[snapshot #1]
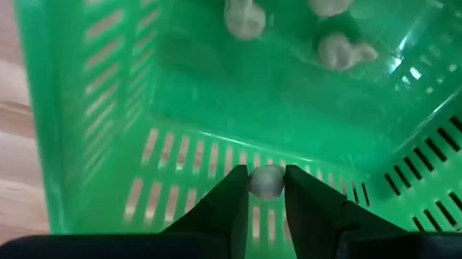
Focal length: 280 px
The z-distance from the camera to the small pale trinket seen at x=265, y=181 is 9.5 cm.
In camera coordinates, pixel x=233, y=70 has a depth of 10.6 cm.
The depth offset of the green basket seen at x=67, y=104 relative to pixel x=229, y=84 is -5.7 cm.
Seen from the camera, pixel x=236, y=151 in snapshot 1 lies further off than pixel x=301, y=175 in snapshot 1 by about 3.6 cm.
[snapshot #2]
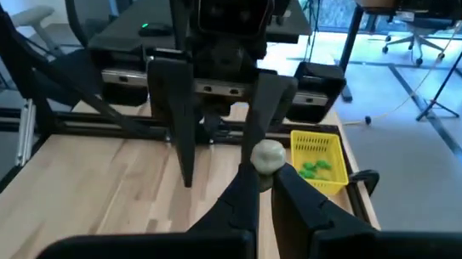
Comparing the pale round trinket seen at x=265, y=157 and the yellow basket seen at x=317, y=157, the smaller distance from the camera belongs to the pale round trinket.
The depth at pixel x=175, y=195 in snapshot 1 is 10.7 cm.
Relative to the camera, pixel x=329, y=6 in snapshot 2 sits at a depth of 332.5 cm.
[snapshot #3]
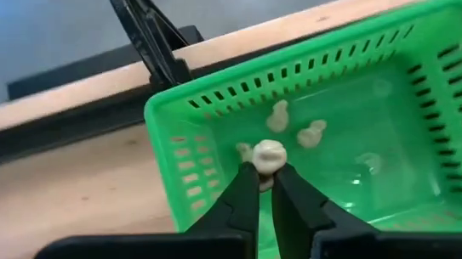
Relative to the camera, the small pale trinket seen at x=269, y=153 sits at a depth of 10.2 cm.
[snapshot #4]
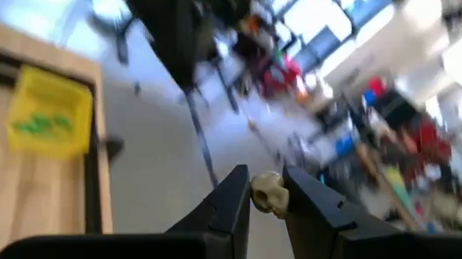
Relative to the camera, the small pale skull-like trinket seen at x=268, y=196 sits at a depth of 8.9 cm.
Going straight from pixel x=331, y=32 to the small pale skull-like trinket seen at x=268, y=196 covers 501.2 cm.
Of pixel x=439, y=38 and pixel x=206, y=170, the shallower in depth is pixel x=206, y=170.
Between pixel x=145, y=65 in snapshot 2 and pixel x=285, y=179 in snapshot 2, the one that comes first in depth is pixel x=285, y=179 in snapshot 2.
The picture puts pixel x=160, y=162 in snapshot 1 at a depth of 11.1 cm.
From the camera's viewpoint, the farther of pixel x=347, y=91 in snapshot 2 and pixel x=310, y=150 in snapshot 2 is pixel x=347, y=91 in snapshot 2.
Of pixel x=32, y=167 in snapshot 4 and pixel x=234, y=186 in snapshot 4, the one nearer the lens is pixel x=234, y=186 in snapshot 4.
